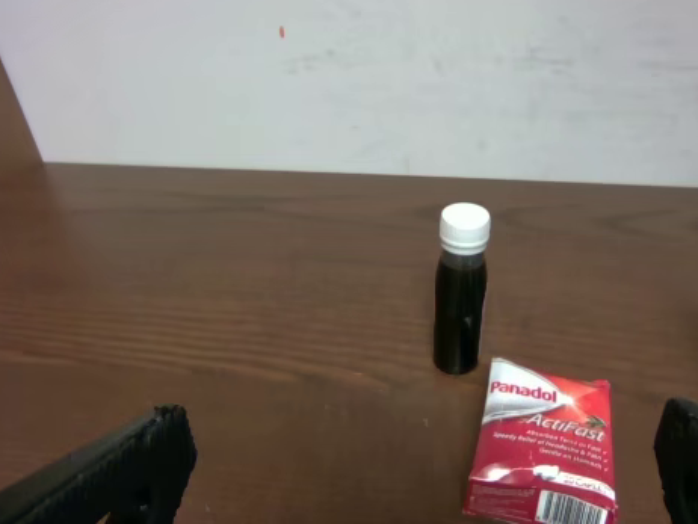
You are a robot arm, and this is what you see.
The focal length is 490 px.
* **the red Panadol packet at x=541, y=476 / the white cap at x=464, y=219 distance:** 14.1 centimeters
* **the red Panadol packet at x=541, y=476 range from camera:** 23.2 centimeters
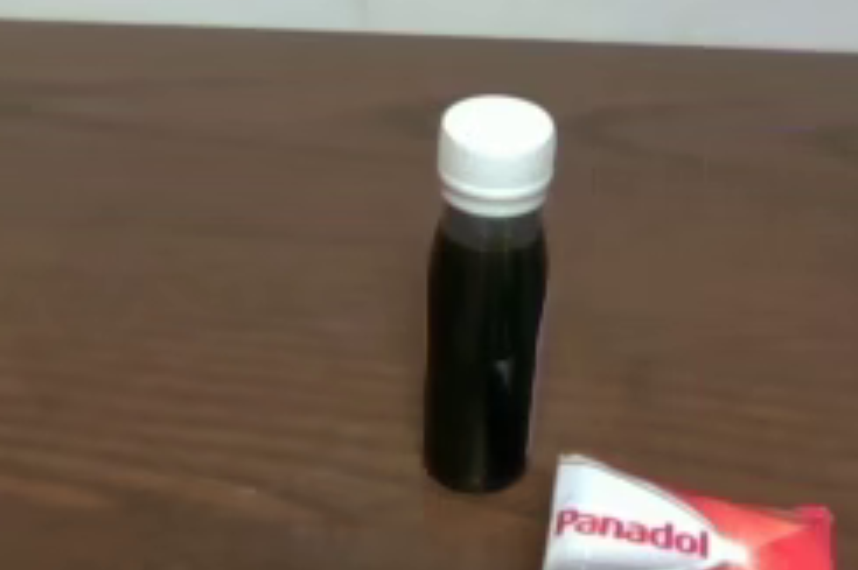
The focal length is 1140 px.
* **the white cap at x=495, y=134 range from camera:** 28.7 centimeters
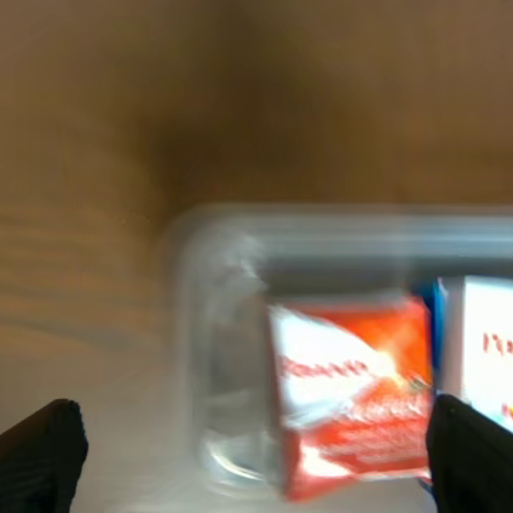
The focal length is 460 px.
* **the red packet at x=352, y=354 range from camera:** 20.4 centimeters
